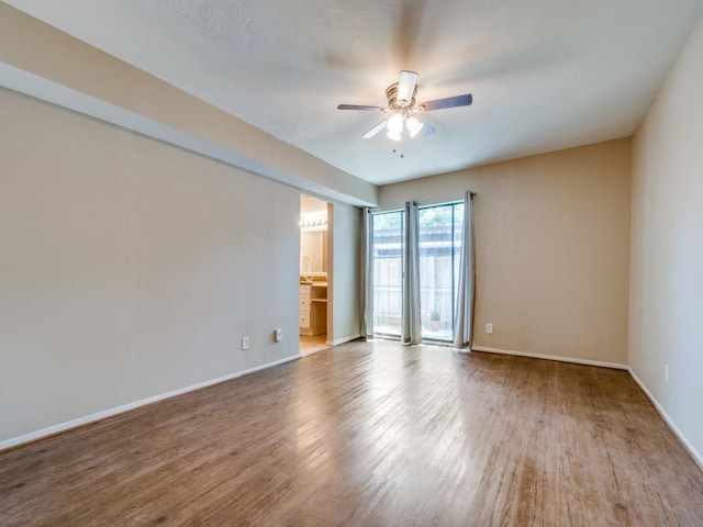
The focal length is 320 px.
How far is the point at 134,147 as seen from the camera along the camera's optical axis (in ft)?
8.91

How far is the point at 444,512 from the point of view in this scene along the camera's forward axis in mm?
1544

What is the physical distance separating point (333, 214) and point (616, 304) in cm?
385

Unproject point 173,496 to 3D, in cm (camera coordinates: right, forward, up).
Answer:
(-91, 165, -119)

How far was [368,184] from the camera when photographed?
17.6ft

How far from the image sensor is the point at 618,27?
6.56ft

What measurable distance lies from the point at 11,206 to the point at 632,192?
220 inches

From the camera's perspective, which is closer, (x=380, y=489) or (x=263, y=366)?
(x=380, y=489)

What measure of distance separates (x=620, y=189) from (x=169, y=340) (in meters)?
5.06

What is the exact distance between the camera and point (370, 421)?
8.18 feet

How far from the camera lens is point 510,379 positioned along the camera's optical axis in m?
3.44

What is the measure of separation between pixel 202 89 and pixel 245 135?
0.60 metres

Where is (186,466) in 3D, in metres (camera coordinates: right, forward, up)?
(-0.98, 1.91, -1.20)

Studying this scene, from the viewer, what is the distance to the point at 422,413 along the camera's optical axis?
2.63m

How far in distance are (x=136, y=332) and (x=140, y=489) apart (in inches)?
54.0

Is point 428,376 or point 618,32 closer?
point 618,32

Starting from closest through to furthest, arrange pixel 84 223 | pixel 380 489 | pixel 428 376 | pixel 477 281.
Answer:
pixel 380 489 < pixel 84 223 < pixel 428 376 < pixel 477 281

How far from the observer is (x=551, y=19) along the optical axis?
1.93m

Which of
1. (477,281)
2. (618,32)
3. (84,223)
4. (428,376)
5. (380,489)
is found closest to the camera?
(380,489)

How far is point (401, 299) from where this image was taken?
5.37 m

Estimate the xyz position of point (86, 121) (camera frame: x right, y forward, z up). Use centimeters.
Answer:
(-200, 244, 107)

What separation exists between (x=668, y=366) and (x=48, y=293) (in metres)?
4.53

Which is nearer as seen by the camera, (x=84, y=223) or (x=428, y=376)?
(x=84, y=223)
